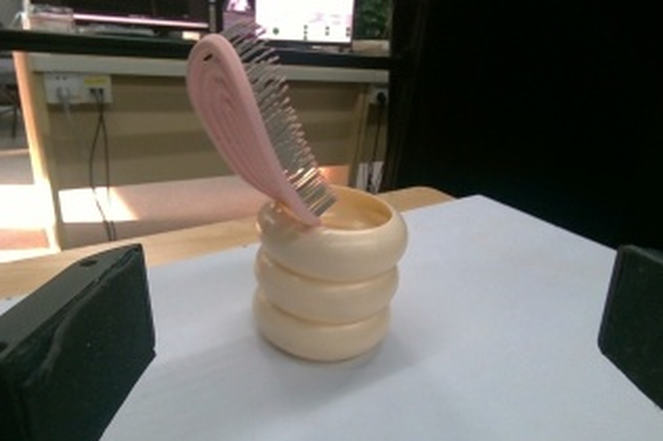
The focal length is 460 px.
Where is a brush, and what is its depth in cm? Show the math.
Location: (244, 112)
Edges: (215, 34), (286, 206)
Size in pixels = √((286 − 215)² + (206 − 34)²) = 186 px
Real size ≈ 9.1 cm
Depth = focal length × real size / size in pixels = 460 × 9.1 / 186 = 22.5 cm
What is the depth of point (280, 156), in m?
0.238
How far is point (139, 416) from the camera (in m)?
0.256
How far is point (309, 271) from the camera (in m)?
0.280
